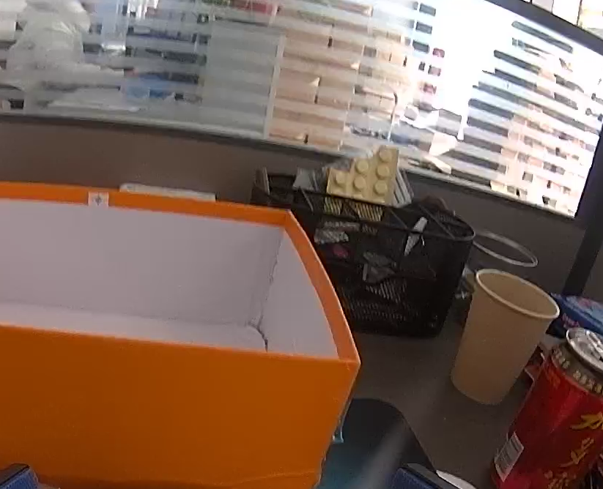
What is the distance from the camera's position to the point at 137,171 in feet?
1.681

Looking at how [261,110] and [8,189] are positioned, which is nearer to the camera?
[8,189]

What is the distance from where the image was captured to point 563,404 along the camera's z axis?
28.8 cm

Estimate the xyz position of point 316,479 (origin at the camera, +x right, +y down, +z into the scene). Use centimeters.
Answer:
(1.0, 11.9, 26.2)

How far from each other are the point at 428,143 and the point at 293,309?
0.925 ft

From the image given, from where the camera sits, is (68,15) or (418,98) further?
(418,98)

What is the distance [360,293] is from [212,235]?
152mm

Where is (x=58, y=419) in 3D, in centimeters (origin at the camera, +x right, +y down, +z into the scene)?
(-11.1, 7.9, 22.5)

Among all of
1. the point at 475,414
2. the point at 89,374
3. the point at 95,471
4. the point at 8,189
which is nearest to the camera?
the point at 89,374

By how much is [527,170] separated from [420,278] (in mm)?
217

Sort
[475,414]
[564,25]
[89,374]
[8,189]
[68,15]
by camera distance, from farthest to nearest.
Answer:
[564,25], [68,15], [475,414], [8,189], [89,374]

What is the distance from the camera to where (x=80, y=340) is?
0.211 metres

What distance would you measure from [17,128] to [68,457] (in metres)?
0.364

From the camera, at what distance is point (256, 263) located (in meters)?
0.429

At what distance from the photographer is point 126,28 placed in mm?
468

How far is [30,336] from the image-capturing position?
206 mm

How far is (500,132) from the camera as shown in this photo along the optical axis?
0.568 m

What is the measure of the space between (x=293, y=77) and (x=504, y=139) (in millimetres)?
239

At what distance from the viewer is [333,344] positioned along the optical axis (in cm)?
27.6

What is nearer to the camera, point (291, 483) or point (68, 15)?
point (291, 483)

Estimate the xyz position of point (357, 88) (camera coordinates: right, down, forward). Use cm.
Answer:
(5.8, -15.5, 52.7)

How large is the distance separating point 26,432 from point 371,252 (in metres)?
0.328

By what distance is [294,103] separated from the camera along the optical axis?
20.61 inches
